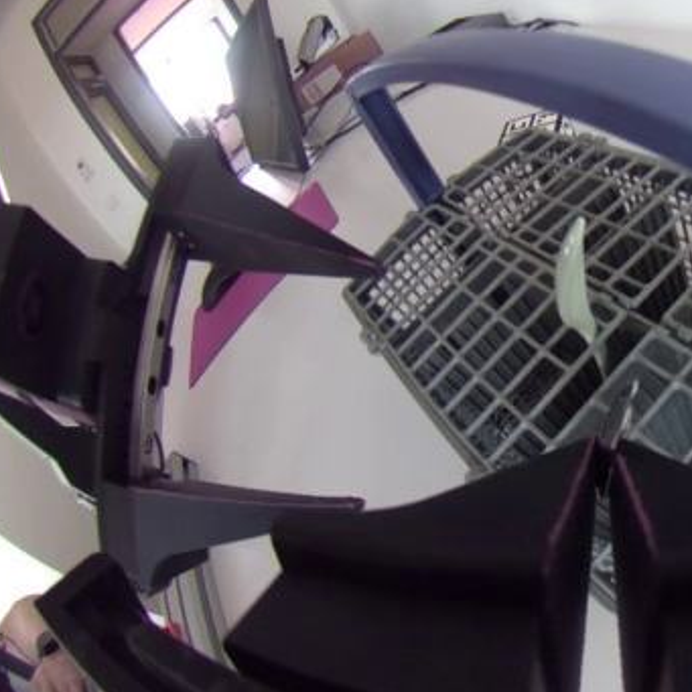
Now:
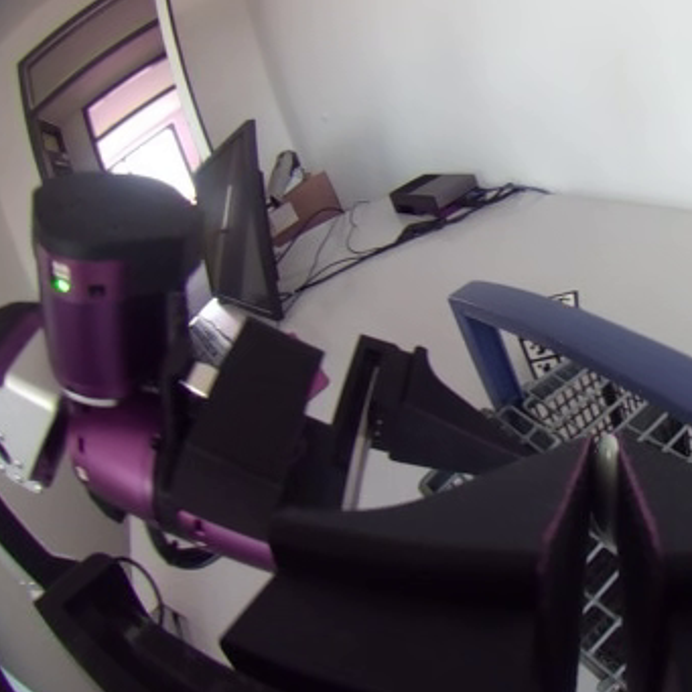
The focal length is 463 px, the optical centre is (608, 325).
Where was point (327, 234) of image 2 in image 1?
hidden
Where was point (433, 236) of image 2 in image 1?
hidden
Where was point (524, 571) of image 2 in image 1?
on the gripper
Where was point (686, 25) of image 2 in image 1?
out of view
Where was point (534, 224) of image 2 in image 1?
hidden
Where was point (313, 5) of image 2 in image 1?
out of view
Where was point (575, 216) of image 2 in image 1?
hidden
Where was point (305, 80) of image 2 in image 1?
out of view
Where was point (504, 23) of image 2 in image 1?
out of view
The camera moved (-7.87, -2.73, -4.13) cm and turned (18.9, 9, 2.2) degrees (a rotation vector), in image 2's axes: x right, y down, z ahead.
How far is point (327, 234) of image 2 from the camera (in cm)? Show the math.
Match in image 1: hidden, so can't triangulate
Depth by eye ≈ 109.6 cm
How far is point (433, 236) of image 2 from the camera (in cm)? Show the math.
Match in image 1: hidden, so can't triangulate
Depth by eye ≈ 85.8 cm
